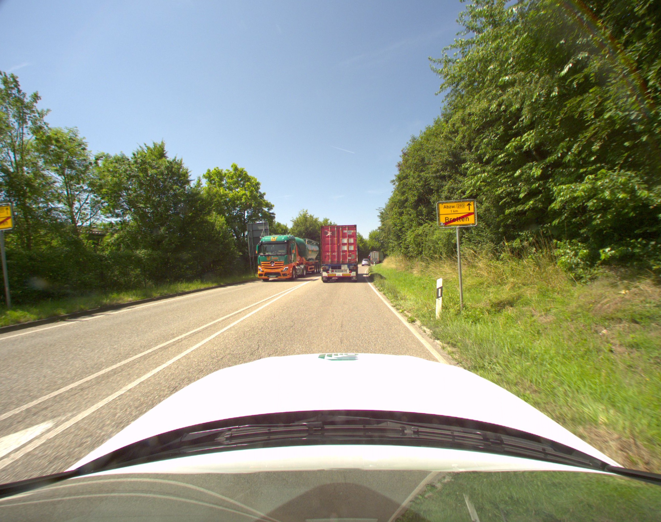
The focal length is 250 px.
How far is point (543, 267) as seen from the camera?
6245 millimetres

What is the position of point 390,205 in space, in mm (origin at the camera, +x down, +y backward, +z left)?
(-5353, -24769, -5555)

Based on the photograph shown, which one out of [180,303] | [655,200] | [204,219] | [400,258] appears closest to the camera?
[655,200]

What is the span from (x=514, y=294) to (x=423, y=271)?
8.32m

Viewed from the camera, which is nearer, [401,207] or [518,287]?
[518,287]

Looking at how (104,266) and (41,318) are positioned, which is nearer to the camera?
(41,318)

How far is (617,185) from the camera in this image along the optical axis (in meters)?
4.39

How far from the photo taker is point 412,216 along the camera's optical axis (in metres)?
18.0

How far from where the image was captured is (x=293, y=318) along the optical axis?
6.60 meters

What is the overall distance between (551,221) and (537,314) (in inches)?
146

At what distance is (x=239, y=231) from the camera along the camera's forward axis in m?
27.9

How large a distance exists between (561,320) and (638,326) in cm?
105

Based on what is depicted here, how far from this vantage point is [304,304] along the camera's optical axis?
28.1ft

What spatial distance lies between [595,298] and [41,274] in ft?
56.2

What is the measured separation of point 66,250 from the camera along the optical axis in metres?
10.4

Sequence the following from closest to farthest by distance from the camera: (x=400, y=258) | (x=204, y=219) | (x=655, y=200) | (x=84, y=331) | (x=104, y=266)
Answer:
1. (x=655, y=200)
2. (x=84, y=331)
3. (x=104, y=266)
4. (x=204, y=219)
5. (x=400, y=258)

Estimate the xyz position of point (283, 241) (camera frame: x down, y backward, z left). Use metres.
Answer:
(-1.36, -19.17, 4.00)

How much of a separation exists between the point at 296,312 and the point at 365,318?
7.06ft

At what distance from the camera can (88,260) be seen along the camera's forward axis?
11212 millimetres

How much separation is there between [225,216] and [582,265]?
26.8 meters

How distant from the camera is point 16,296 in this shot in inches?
338

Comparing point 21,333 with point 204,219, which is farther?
point 204,219

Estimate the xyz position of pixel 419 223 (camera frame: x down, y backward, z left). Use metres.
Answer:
(-2.50, -17.40, -5.96)
